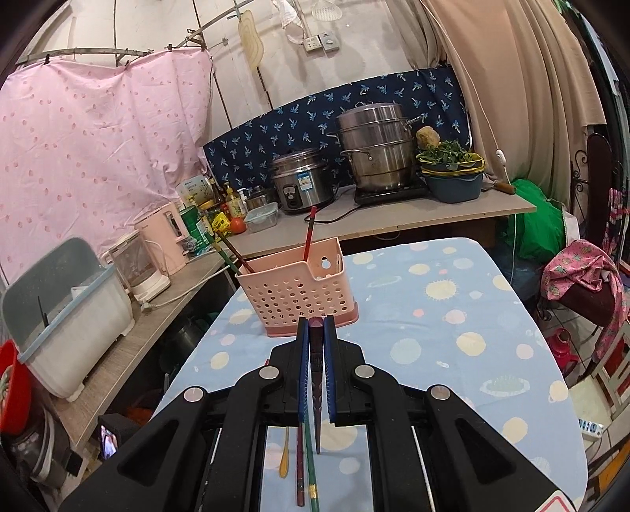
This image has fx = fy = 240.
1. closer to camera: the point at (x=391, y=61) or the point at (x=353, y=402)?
the point at (x=353, y=402)
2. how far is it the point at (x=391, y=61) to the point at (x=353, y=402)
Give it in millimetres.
1451 mm
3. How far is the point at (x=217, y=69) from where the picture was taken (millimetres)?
1044 mm
